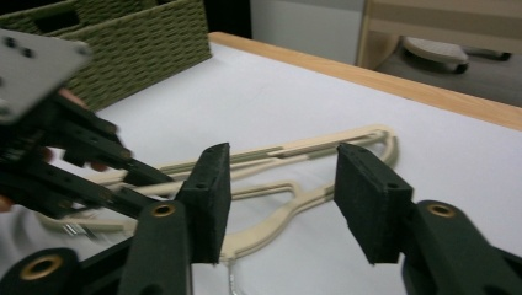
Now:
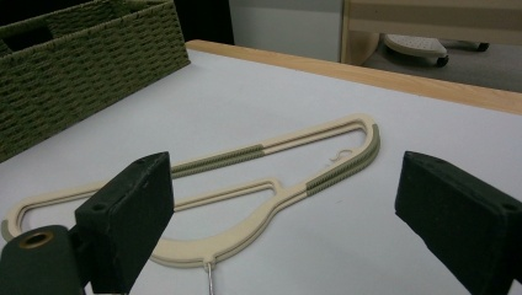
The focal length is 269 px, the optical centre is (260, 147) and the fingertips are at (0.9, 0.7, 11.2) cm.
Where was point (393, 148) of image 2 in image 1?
[411, 161]
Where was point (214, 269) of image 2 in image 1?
[234, 265]
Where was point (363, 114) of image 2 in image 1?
[384, 126]
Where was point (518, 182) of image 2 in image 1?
out of view
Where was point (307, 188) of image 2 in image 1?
[325, 194]
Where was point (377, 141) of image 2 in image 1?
[396, 154]
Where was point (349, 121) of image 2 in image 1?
[369, 131]
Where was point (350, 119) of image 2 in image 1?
[370, 130]
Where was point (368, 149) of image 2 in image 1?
[387, 161]
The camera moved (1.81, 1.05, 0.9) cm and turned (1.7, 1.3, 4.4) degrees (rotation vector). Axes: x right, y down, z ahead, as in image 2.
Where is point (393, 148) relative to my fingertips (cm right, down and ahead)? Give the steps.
In image 1: (411, 161)
Lens distortion: small, but the shift is too small to rely on once the turn is undone
Depth ~ 29.3 cm
Right of the camera = (x - centre x) * depth / focal length = (393 - 260) * 29.3 / 269 = 14.5 cm
Down from the camera = (y - centre y) * depth / focal length = (148 - 147) * 29.3 / 269 = 0.1 cm
From the fingertips = (right, down, depth) - fingertips = (14.5, 0.1, 29.3) - (0.9, 0.7, 11.2) = (13.6, -0.6, 18.1) cm
Between the fingers? no
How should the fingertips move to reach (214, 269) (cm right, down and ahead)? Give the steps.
In image 1: (234, 265)
Lens distortion: small
Without the rotation = (234, 265) rotated by (-1.7, -1.3, -4.4) degrees = (237, 277)
Parallax in x = 237 - 214 = 23 px
Pixels from centre = 237 - 260 = -23 px
Depth = (focal length * move right - pixels from centre * move ahead) / parallax = (269 * 1.81 - (-23) * 0.9) / 23 = (486.89 - (-20.7)) / 23 = 507.59 / 23 = 22.1 cm
Right of the camera ~ -3.8 cm
Down from the camera ~ 10.2 cm
From the fingertips = (right, down, depth) - fingertips = (-3.8, 10.2, 22.1) - (0.9, 0.7, 11.2) = (-4.7, 9.5, 10.9) cm
Between the fingers? no
